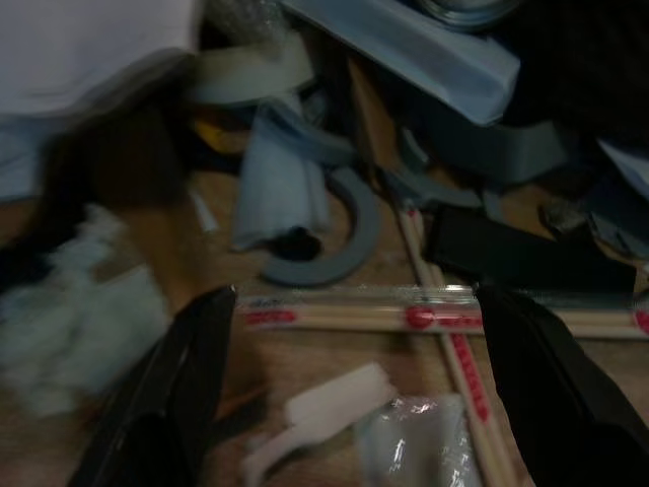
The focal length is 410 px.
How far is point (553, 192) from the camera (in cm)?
20.5
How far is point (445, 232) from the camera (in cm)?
16.3
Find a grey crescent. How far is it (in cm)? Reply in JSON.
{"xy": [365, 225], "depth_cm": 16.4}
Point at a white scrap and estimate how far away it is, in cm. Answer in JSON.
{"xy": [325, 401], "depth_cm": 13.4}
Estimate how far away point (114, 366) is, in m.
0.127
